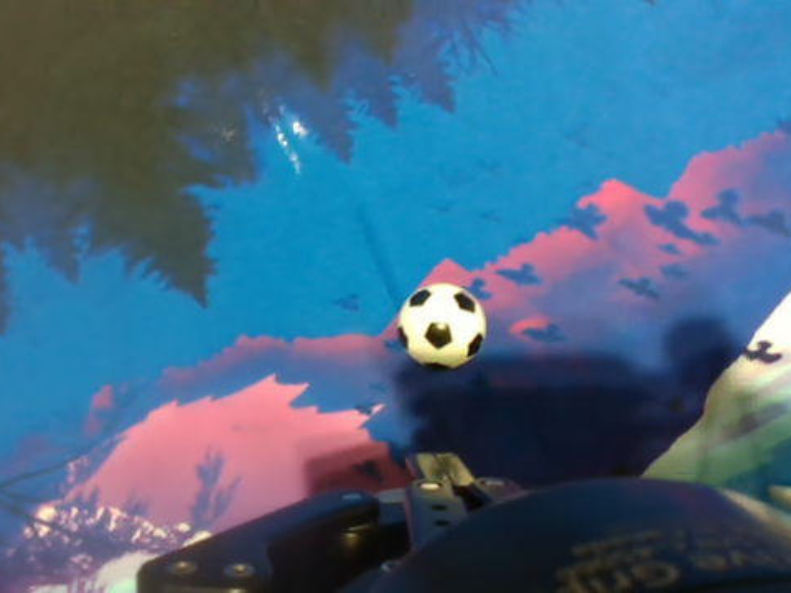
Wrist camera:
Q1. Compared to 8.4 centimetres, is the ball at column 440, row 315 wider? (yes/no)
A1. no

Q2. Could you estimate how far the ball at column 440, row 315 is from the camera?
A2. It's 29.1 centimetres away.

